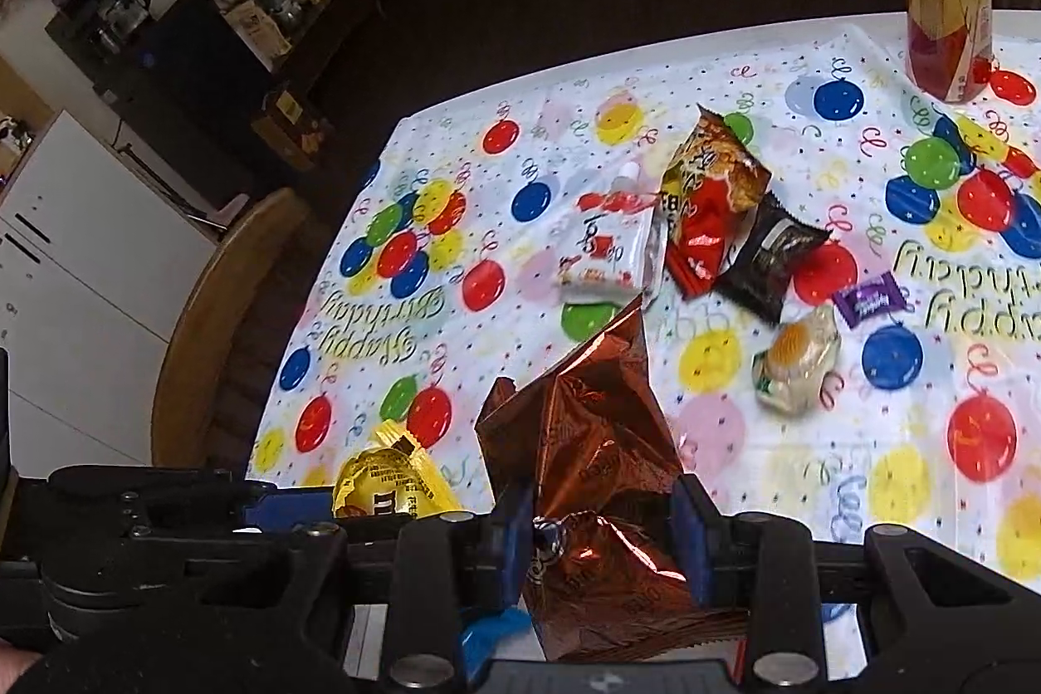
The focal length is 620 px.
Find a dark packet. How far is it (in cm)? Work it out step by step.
Pixel: (756, 282)
Endpoints: (744, 306), (795, 218)
Span in the image = sqrt((795 - 744)^2 + (306 - 218)^2) = 102 px
Actual span ≈ 6.5 cm
Depth = focal length * actual span / span in the image = 620 * 6.5 / 102 = 39.5 cm
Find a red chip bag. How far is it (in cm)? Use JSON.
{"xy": [715, 181], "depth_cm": 38.1}
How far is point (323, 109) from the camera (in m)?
2.38
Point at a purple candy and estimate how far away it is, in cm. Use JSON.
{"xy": [876, 297], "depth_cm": 35.8}
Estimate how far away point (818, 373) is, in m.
0.33
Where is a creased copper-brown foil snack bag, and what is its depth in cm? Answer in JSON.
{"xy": [585, 432], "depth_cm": 14.4}
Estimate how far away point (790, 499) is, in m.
0.33
